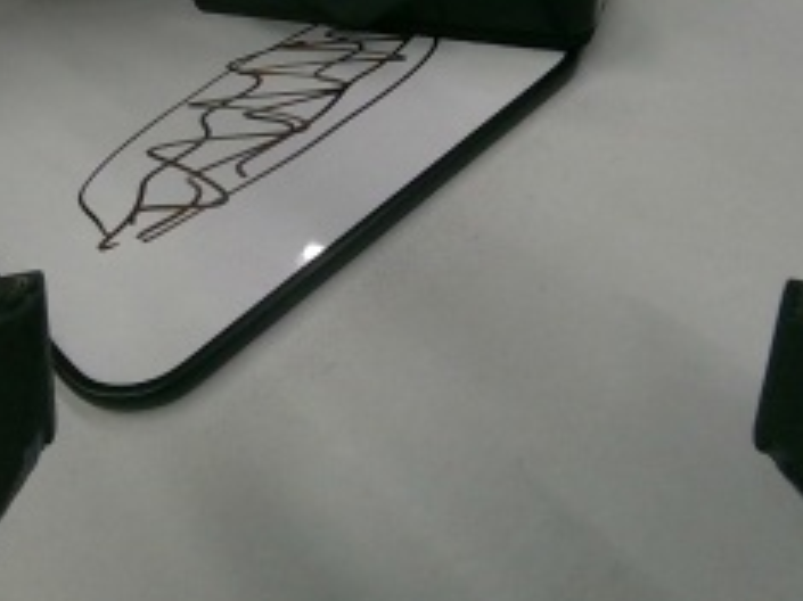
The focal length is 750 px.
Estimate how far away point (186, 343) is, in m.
0.158
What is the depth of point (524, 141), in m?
0.188
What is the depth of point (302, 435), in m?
0.146
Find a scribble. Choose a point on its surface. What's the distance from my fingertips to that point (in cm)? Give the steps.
Where the fingertips would meet: pixel (385, 285), depth ≈ 11.2 cm
Scribble: pixel (288, 93), depth ≈ 20.7 cm
Ahead = object depth - fingertip depth = 20.7 - 11.2 = 9.5 cm
Right of the fingertips ≈ -1.9 cm
Down from the fingertips ≈ -4.8 cm
Distance = sqrt(ahead^2 + right^2 + down^2) = sqrt(9.5^2 + (-1.9)^2 + (-4.8)^2) = 10.8 cm
